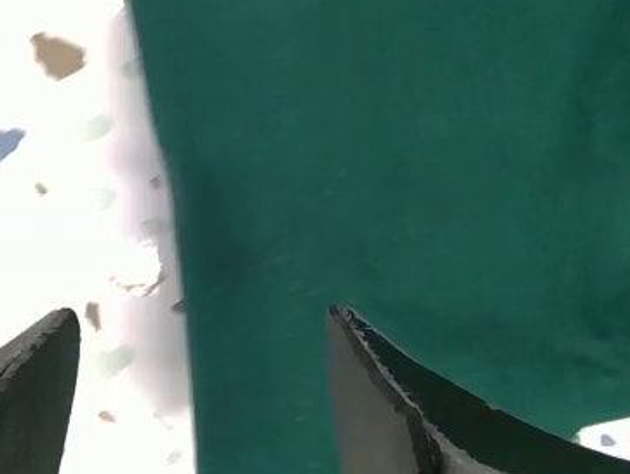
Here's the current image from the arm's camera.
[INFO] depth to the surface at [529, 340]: 254 mm.
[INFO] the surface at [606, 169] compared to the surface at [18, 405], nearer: The surface at [18, 405].
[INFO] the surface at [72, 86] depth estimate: 231 mm.
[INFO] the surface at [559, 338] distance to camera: 259 mm.
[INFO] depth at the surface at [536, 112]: 233 mm.
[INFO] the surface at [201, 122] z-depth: 205 mm.
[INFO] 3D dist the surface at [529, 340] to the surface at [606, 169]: 68 mm.
